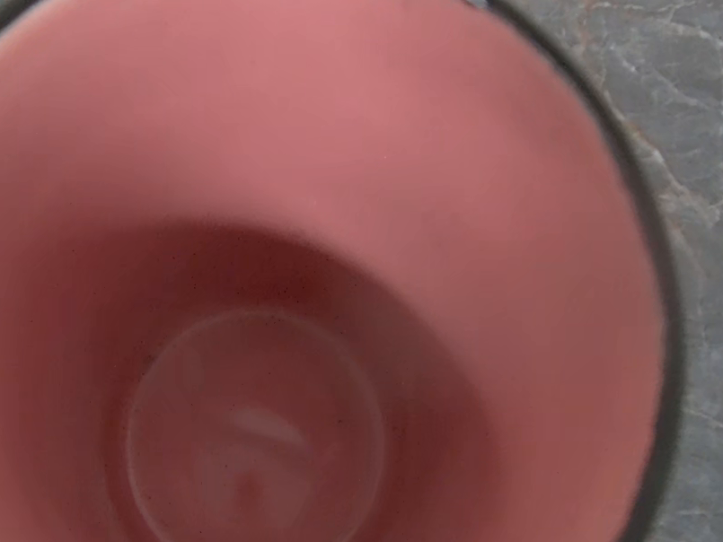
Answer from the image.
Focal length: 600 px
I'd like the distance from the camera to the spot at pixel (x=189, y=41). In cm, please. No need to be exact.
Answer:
8 cm
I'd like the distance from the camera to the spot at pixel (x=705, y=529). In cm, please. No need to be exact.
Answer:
19 cm
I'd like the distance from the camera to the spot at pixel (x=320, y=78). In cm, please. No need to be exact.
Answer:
9 cm
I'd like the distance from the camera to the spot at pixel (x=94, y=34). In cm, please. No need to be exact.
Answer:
7 cm
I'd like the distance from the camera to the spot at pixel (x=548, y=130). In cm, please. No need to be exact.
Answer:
8 cm
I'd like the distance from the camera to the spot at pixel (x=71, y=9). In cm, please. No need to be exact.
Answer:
7 cm
